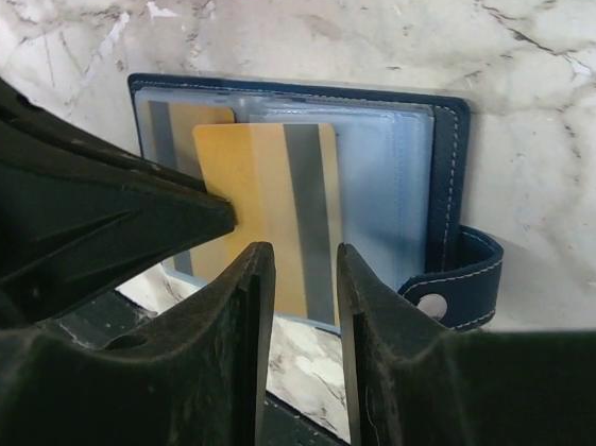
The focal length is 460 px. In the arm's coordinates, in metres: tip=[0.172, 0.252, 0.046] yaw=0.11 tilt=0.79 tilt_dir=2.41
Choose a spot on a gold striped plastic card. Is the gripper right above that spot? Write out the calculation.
Gold striped plastic card: at (266, 202)
Where the gripper would land: (341, 229)
Gap right in the picture ≈ -0.032 m
Gap up in the picture ≈ 0.006 m
Picture right, in the arm's axes = (cos(yaw), sin(yaw)) = (cos(0.11), sin(0.11)) = (0.994, 0.110)
Picture up, in the arm's axes = (-sin(yaw), cos(yaw)) = (-0.110, 0.994)
Move = gap right · picture right + gap up · picture up = -0.032 · (0.994, 0.110) + 0.006 · (-0.110, 0.994) = (-0.032, 0.002) m
New position = tip + move = (0.172, 0.252) + (-0.032, 0.002) = (0.140, 0.254) m
Length of the move = √((-0.032)² + 0.002²) = 0.032 m
Lined up (within 0.02 m)? 0.032 ≥ 0.02, so no
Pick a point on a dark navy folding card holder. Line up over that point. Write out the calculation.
Dark navy folding card holder: at (448, 179)
Where the gripper would land: (341, 229)
Gap right in the picture ≈ 0.037 m
Gap up in the picture ≈ 0.023 m
Picture right, in the arm's axes = (cos(yaw), sin(yaw)) = (cos(0.11), sin(0.11)) = (0.994, 0.110)
Picture up, in the arm's axes = (-sin(yaw), cos(yaw)) = (-0.110, 0.994)
Move = gap right · picture right + gap up · picture up = 0.037 · (0.994, 0.110) + 0.023 · (-0.110, 0.994) = (0.034, 0.027) m
New position = tip + move = (0.172, 0.252) + (0.034, 0.027) = (0.206, 0.279) m
Length of the move = √(0.034² + 0.027²) = 0.043 m
Lined up before the move (within 0.02 m)? 0.043 ≥ 0.02, so no
